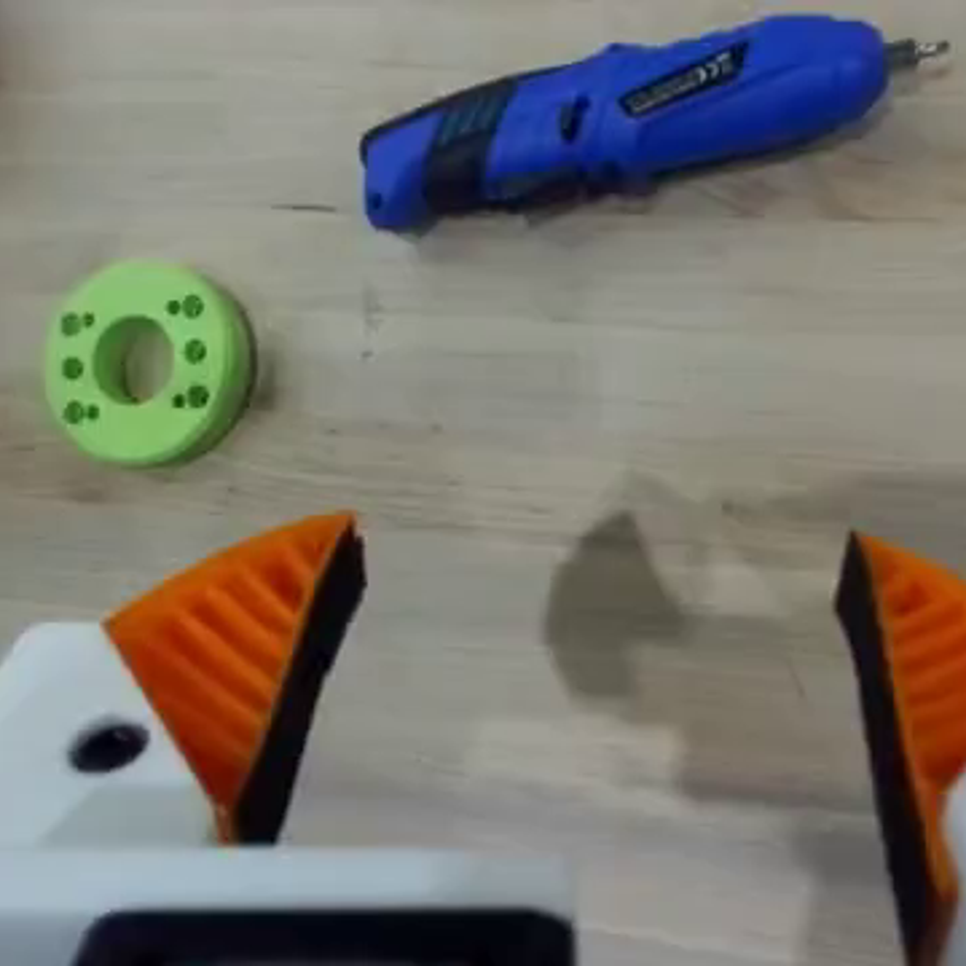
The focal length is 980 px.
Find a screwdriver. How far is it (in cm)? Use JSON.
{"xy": [615, 122], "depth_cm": 36.3}
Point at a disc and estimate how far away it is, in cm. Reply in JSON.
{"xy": [151, 360], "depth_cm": 43.2}
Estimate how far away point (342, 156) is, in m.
0.429
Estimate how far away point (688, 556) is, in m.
0.387
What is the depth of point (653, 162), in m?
0.373
